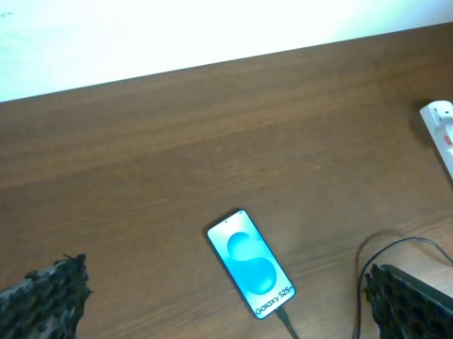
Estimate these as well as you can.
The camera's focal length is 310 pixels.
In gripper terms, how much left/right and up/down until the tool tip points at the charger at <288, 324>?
8.4cm to the right and 34.6cm down

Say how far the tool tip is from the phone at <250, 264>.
about 40.1cm

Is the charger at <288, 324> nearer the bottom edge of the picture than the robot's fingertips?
yes

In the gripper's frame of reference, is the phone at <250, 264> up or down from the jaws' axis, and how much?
27.1cm down

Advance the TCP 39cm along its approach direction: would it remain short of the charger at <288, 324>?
no

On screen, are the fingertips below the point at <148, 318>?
no

